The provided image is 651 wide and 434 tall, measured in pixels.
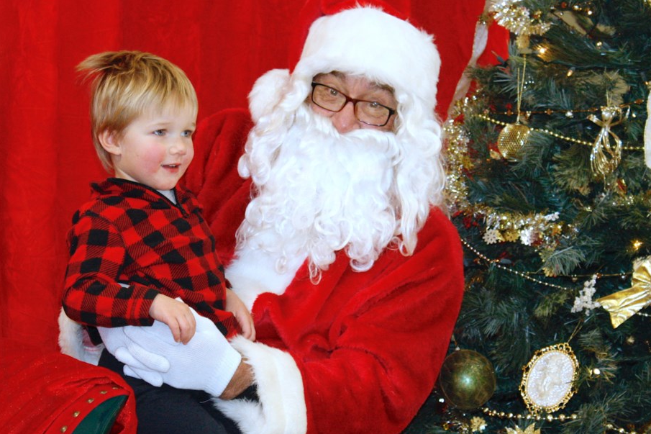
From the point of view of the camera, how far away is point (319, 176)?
2127 millimetres

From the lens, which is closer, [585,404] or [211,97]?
[585,404]

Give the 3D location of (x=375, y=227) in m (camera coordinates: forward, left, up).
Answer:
(2.06, -0.15, -0.03)

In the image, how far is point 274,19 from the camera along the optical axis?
2915 mm

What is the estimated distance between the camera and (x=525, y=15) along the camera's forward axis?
2.20 m

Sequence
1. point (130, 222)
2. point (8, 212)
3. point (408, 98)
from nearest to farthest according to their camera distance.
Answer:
point (130, 222), point (408, 98), point (8, 212)

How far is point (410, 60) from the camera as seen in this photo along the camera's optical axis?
6.76 feet

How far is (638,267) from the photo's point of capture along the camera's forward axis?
2190 mm

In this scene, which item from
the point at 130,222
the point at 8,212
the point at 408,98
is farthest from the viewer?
the point at 8,212

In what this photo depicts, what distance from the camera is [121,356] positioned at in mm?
1616

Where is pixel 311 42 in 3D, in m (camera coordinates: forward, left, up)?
(2.17, 0.04, 0.56)

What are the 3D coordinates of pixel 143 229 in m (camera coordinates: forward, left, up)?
(1.63, 0.44, -0.03)

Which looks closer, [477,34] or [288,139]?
[288,139]

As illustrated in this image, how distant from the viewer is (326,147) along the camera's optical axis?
212cm

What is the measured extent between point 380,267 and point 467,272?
0.56 meters

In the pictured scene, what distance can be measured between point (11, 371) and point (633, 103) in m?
1.92

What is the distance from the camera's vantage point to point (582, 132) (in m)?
2.21

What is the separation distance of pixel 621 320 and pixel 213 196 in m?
1.40

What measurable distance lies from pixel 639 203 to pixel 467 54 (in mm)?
1317

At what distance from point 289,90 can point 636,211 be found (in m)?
1.16

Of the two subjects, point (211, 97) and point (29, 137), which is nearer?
point (29, 137)

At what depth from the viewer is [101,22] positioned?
2.52 meters

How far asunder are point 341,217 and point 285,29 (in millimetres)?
1197
